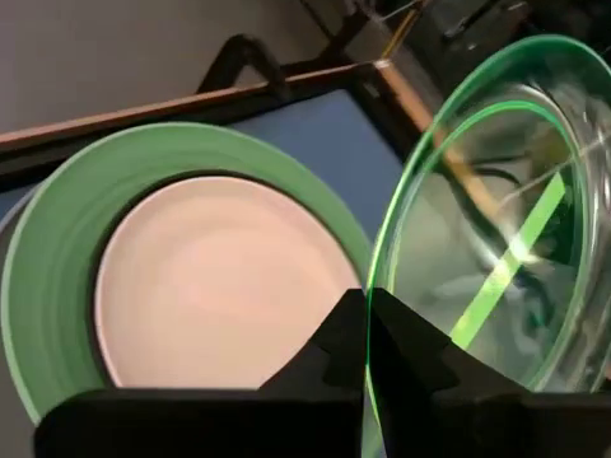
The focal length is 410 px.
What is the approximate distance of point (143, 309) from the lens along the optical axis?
0.218m

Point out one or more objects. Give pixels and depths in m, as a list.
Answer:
- translucent green plate (512, 218): 0.160 m

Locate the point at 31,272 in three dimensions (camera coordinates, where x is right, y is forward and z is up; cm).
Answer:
(-12.5, 19.2, -2.0)

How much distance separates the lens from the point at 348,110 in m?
0.507

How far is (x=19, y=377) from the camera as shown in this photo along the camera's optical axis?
0.560 feet

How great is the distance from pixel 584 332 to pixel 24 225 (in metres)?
0.260

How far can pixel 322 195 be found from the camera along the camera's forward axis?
34.0 centimetres

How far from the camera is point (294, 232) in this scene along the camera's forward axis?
31.2 centimetres

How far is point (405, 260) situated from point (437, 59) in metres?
3.122

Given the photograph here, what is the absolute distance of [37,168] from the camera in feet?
0.810

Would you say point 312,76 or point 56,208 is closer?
point 56,208

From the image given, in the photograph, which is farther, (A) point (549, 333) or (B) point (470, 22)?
(B) point (470, 22)

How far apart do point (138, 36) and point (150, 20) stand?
0.132 meters

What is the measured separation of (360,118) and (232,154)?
0.258m

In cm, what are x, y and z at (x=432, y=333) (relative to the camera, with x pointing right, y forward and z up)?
(2.4, 7.6, -2.0)

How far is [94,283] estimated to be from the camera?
0.684 ft

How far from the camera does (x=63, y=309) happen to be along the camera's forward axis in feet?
0.653

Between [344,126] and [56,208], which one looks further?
[344,126]
